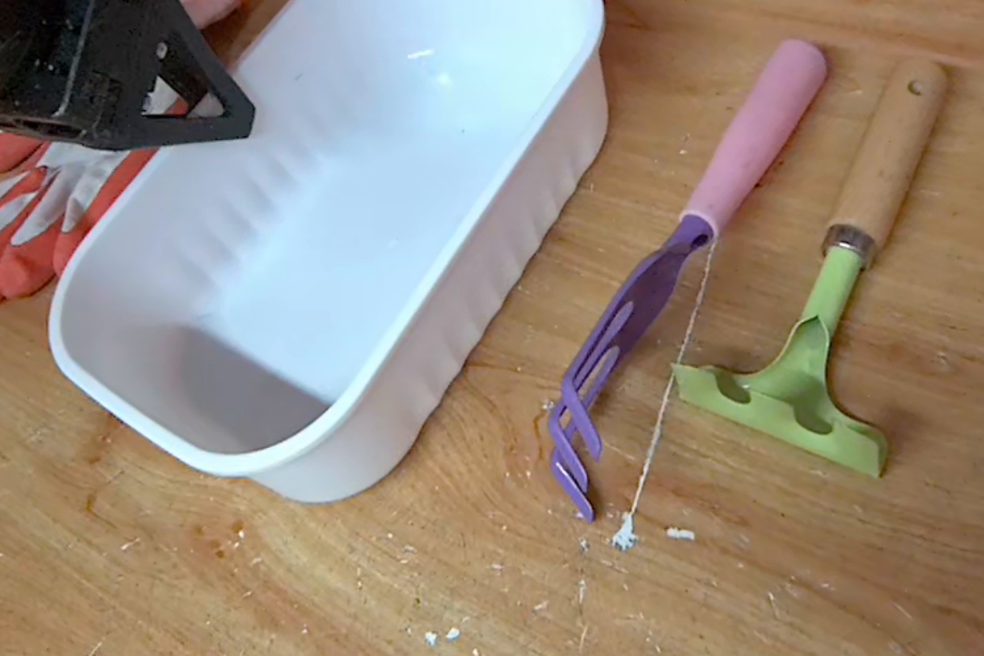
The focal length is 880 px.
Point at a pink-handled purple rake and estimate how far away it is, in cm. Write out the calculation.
Position in the image: (798, 68)
Edges: (559, 482), (793, 39)
Apparent size = √((793 - 559)² + (482 - 39)²) = 501 px
Physical size ≈ 20.6 cm
Depth = focal length × physical size / apparent size = 880 × 20.6 / 501 = 36.2 cm
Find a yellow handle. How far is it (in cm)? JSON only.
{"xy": [912, 96], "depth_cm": 35.7}
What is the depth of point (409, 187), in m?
0.432
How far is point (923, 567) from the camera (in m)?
0.282
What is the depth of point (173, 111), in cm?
38.5
